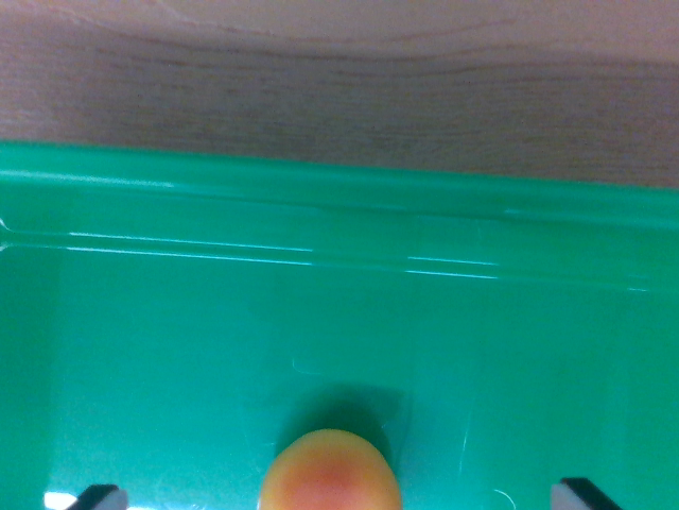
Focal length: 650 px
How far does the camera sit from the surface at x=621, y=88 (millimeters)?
Approx. 310 millimeters
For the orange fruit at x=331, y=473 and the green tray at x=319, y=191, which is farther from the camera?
The orange fruit
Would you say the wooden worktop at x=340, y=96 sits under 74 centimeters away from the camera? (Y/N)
Y
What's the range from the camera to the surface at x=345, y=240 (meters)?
Approx. 0.308 meters
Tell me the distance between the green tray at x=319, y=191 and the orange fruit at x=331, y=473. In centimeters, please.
Approx. 13.5 centimeters
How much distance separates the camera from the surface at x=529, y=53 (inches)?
Approx. 12.2 inches
